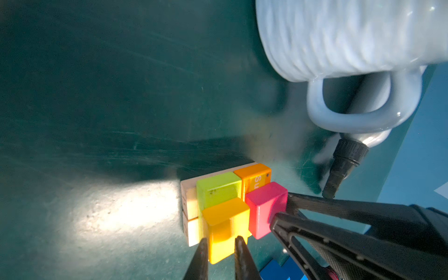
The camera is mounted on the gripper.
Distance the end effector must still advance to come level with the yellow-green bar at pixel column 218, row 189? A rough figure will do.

2 centimeters

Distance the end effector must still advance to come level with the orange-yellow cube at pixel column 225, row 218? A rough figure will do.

1 centimeter

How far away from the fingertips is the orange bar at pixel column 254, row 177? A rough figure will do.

5 centimeters

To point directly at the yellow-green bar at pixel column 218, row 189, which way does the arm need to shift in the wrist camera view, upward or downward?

Up

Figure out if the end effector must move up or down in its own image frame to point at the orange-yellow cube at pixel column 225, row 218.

Up

